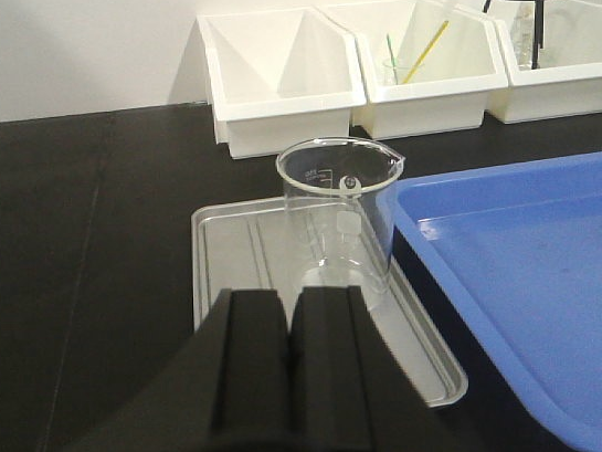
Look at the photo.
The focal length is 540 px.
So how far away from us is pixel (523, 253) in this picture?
about 16.2 in
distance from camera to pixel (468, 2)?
about 28.9 in
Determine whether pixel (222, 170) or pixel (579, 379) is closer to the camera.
pixel (579, 379)
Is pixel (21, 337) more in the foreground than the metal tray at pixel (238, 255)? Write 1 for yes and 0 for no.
1
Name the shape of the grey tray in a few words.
Rectangular with rounded corners
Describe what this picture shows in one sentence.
A clear beaker stands on a grey tray on a black tabletop, with a blue tray to the right, white bins behind and dark gripper fingers in the foreground.
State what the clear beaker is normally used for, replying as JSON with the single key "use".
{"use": "holding, mixing and roughly measuring liquids"}
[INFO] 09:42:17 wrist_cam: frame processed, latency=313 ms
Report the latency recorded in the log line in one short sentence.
The recorded latency is 313 ms.
